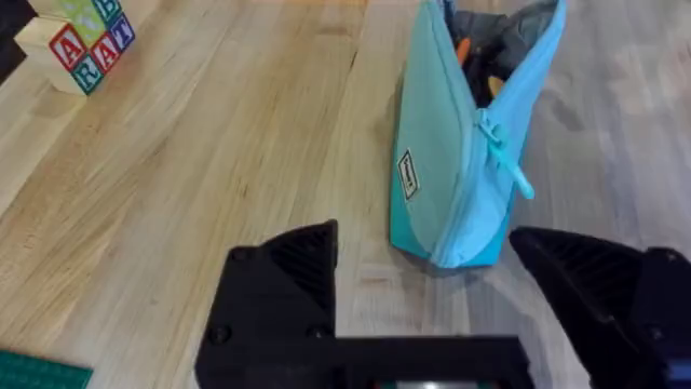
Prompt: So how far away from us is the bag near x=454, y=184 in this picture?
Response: It's about 226mm away.

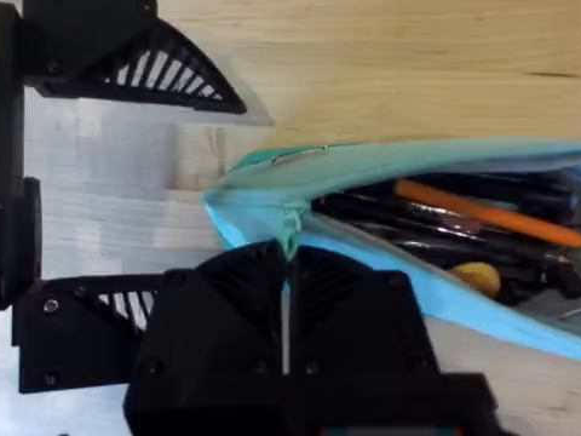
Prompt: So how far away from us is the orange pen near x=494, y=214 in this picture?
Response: It's about 249mm away.

